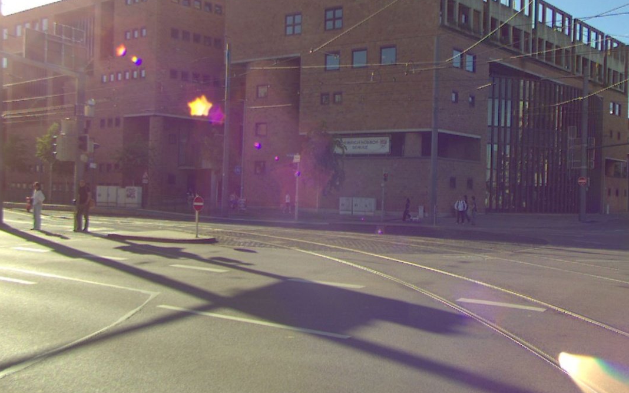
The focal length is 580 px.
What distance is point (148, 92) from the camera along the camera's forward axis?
56.1 metres

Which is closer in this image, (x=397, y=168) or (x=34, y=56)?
(x=34, y=56)

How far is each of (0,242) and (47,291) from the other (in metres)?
9.36

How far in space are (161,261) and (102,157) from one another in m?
51.2

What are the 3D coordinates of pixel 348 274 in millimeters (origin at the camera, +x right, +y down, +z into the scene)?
(623, 1370, 10692)

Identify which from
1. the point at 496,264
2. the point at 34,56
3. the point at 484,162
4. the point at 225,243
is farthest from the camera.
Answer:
the point at 484,162

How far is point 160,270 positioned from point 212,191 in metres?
48.4

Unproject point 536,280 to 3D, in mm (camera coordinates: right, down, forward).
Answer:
(3967, 1434, 10292)

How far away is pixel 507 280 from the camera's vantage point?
33.8ft

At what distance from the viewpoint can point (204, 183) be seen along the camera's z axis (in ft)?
209

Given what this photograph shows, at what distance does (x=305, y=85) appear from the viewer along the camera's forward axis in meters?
49.8

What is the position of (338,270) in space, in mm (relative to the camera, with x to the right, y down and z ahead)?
(480, 1367, 11313)

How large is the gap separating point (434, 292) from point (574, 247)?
1050cm

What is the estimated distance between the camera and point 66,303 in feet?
26.2

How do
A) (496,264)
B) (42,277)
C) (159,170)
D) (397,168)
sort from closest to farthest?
1. (42,277)
2. (496,264)
3. (397,168)
4. (159,170)

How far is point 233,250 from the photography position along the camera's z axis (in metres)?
14.7

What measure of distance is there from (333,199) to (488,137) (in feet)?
46.4

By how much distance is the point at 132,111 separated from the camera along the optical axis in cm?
5757

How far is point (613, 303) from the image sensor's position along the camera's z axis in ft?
26.5

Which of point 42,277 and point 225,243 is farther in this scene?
point 225,243

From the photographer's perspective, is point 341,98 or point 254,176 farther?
point 254,176

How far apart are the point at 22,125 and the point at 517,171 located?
2251 inches

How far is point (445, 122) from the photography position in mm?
44906
